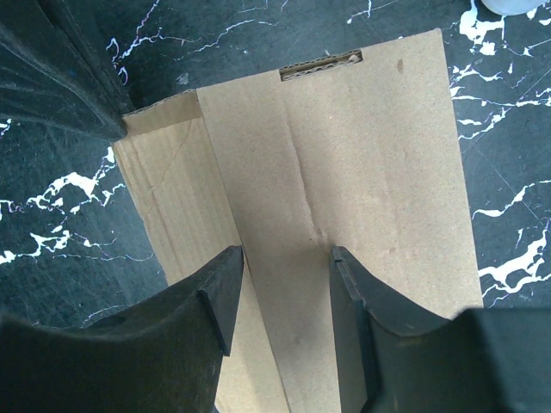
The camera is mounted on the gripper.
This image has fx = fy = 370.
Under 30 centimetres from the camera, the point at (496, 145)? Write 1 for yes and 0 for no. 1
Under 8.8 centimetres from the camera, the point at (239, 141)? Write 1 for yes and 0 for no. 0
Under 5.4 centimetres from the camera, the point at (384, 70)? Write 1 for yes and 0 for no. 0
Under 10 centimetres from the camera, the point at (13, 181)? Write 1 for yes and 0 for no. 0
Under 11 centimetres from the camera, the point at (225, 234)? Write 1 for yes and 0 for no. 0
